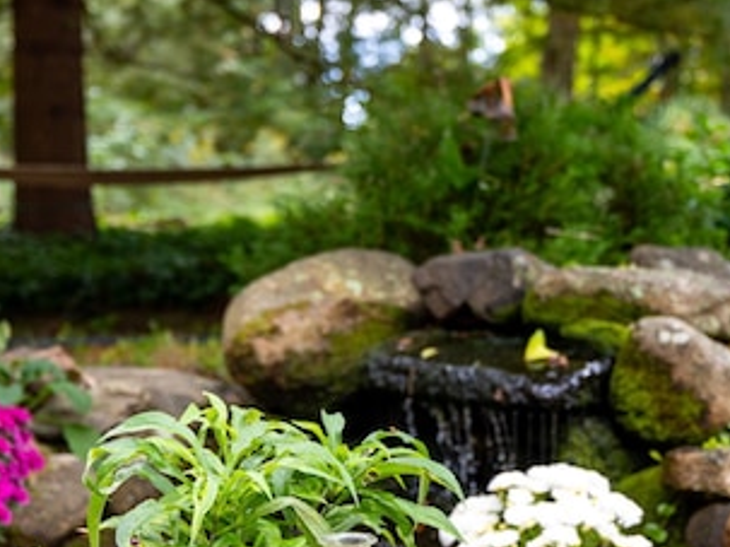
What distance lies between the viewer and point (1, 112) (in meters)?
16.7

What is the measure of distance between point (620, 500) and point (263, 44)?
6877mm

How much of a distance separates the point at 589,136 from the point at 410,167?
0.87 m

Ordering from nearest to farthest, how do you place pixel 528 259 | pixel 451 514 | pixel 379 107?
pixel 451 514, pixel 528 259, pixel 379 107

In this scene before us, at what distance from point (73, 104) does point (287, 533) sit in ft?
24.1

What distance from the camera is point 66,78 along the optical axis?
956cm

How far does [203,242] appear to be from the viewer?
392 inches

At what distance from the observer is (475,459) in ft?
17.5

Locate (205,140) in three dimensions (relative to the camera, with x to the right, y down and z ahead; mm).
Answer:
(-2057, -1708, 18754)

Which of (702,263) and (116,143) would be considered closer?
(702,263)

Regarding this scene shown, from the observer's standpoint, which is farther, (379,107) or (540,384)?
(379,107)

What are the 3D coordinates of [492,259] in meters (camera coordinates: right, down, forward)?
(0.51, -0.06, 5.74)

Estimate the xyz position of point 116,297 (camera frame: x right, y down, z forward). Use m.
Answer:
(-1.57, 0.15, 9.13)

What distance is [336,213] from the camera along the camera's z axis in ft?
22.5

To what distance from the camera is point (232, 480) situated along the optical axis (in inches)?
98.5

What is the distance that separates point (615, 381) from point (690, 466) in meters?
0.51

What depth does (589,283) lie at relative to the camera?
5477 mm

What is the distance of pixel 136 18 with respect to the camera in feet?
38.5

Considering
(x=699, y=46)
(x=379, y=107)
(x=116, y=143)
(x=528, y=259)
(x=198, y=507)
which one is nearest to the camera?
(x=198, y=507)

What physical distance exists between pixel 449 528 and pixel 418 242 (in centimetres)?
415

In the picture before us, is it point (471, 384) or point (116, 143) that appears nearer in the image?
point (471, 384)

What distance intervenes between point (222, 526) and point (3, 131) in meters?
14.8

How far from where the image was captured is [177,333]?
8920 millimetres
